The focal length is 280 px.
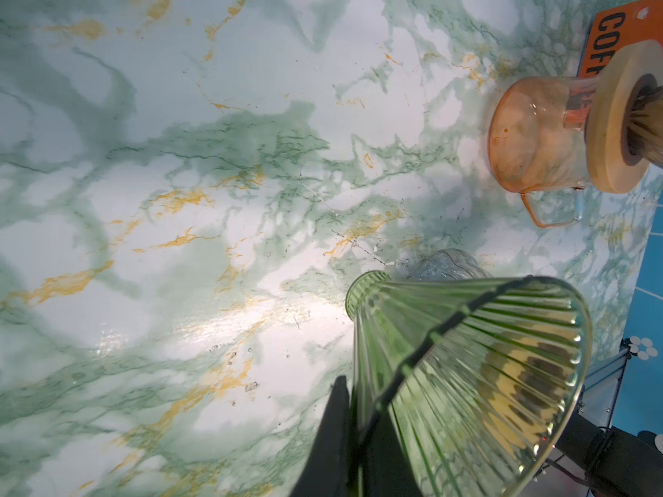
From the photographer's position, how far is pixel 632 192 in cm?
42.6

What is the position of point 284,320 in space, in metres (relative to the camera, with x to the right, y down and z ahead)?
(-0.034, 0.050, 0.217)

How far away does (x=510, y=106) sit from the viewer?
0.23 meters

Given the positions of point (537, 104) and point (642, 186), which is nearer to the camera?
point (537, 104)

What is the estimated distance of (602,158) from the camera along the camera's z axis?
6.89 inches

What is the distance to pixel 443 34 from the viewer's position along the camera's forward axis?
0.21 m

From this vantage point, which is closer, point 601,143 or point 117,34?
point 117,34

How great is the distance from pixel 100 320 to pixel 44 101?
10.7cm

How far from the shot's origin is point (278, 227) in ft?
0.65

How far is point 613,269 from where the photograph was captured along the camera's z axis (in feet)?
1.50

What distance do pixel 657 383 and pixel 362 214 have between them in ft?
2.60

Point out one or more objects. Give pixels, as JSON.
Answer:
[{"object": "dripper", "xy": [468, 365]}]

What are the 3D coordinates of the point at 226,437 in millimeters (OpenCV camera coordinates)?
(-76, 129, 222)

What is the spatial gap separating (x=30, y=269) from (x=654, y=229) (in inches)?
35.66

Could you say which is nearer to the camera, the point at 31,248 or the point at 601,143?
the point at 31,248

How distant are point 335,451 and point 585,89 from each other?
281mm

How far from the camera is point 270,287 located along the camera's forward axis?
206 millimetres

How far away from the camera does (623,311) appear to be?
20.60 inches
